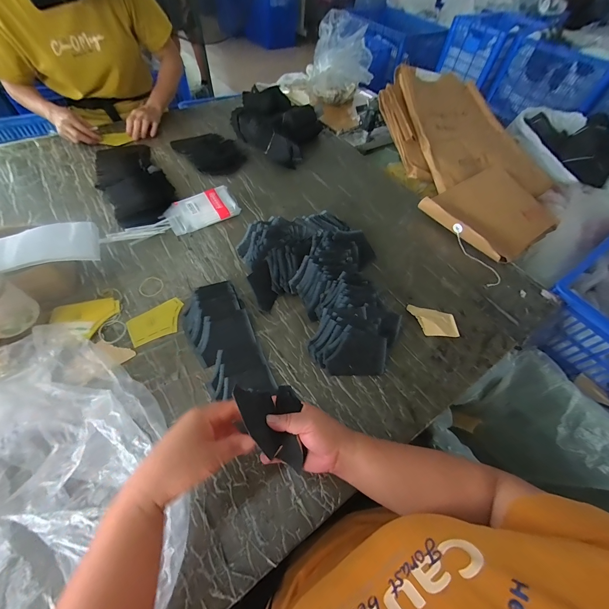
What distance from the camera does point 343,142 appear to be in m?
0.90

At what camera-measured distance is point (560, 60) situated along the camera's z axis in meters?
1.50

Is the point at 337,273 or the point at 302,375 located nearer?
the point at 302,375

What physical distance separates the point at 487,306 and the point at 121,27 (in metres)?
1.21

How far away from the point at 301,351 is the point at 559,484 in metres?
0.70

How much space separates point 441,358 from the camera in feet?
1.71

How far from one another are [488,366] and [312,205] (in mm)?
550

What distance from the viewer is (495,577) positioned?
8.15 inches

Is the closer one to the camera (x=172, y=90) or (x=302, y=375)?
(x=302, y=375)

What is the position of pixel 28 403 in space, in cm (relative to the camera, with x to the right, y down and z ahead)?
(-36.3, 13.0, 36.7)

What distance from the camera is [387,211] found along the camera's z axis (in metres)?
0.75

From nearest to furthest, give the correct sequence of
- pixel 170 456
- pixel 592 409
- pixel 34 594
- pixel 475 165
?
pixel 170 456, pixel 34 594, pixel 592 409, pixel 475 165

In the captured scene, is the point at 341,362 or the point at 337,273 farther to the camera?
the point at 337,273

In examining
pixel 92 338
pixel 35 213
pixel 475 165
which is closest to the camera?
pixel 92 338

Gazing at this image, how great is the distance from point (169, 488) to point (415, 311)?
1.609 feet

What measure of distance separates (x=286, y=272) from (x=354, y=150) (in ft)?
1.83

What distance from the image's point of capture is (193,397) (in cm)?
46.5

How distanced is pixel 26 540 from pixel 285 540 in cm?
31.4

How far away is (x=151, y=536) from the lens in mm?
257

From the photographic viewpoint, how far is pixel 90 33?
29.82 inches

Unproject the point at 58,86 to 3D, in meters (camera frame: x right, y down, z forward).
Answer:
(-0.726, -0.644, 0.823)

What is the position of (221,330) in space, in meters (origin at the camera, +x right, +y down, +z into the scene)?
(-0.154, 0.048, 0.514)

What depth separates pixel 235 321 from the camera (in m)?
0.53
